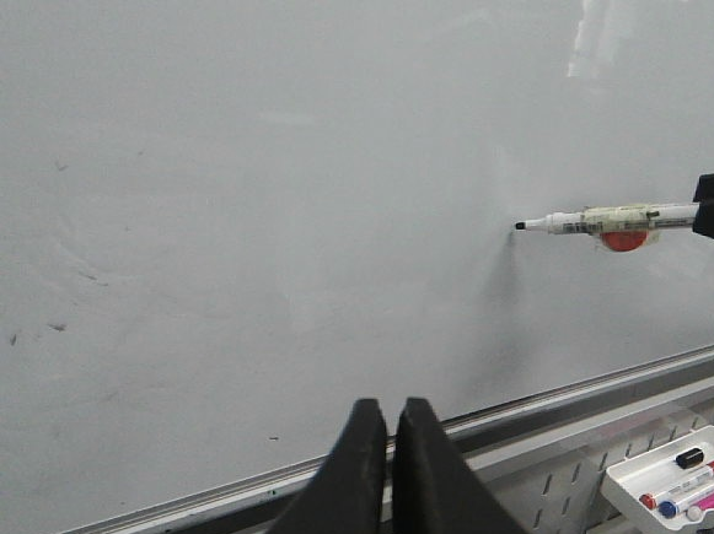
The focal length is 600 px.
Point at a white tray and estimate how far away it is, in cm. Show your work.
Pixel: (640, 475)
Edge pixels: (671, 442), (710, 526)
Size in the image = √((710 - 671)² + (526 - 442)²) = 93 px
True size ≈ 10.2 cm
Distance = focal length · true size / size in the image = 600 · 10.2 / 93 = 65.8 cm
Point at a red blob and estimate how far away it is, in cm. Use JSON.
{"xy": [618, 239], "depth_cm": 37.2}
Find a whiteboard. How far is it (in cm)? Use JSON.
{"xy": [263, 199], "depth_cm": 30.6}
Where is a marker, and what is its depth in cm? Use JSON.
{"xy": [701, 475], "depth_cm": 65.6}
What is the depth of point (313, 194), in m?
0.320
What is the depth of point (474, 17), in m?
0.333
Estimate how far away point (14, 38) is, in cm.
23.0
